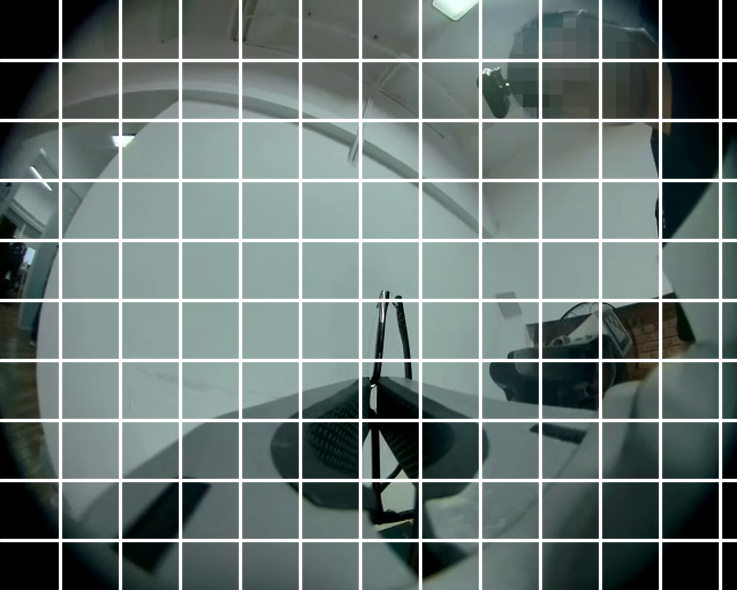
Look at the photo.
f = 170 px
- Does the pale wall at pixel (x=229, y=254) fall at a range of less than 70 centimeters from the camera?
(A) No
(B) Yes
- (B)
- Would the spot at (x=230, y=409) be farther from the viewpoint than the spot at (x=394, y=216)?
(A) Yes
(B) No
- (B)
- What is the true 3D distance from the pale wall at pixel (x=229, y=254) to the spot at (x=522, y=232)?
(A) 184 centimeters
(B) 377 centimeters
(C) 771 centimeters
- (A)
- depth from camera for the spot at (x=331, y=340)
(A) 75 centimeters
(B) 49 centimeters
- (B)
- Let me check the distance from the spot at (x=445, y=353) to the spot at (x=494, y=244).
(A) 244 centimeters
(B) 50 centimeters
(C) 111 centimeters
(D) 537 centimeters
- (C)
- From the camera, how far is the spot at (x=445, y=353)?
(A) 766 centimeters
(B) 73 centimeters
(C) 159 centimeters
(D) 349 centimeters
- (B)
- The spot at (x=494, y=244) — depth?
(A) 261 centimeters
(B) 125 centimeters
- (B)
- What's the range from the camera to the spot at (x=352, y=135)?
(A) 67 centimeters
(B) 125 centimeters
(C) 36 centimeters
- (A)
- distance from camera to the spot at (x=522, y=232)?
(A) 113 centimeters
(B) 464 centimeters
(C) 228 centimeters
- (A)
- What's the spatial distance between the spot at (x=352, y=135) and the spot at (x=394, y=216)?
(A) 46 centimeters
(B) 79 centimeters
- (A)
